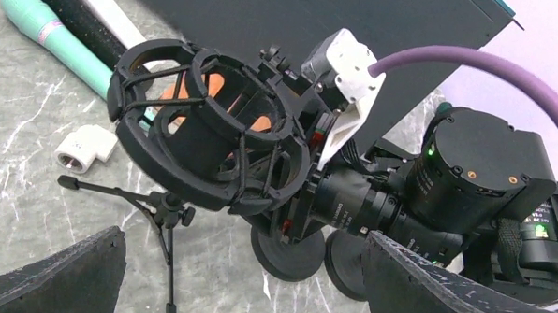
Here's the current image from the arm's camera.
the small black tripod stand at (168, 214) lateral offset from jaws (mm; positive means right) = -89
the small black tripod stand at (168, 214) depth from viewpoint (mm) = 414
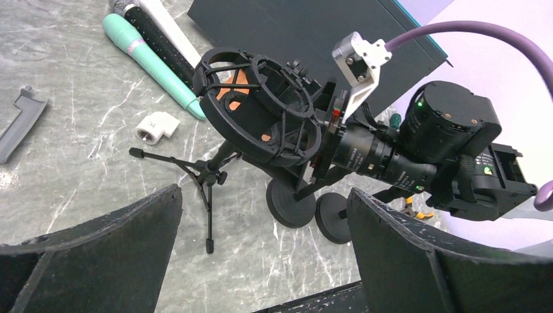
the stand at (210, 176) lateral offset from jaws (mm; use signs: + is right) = -93
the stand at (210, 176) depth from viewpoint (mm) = 418
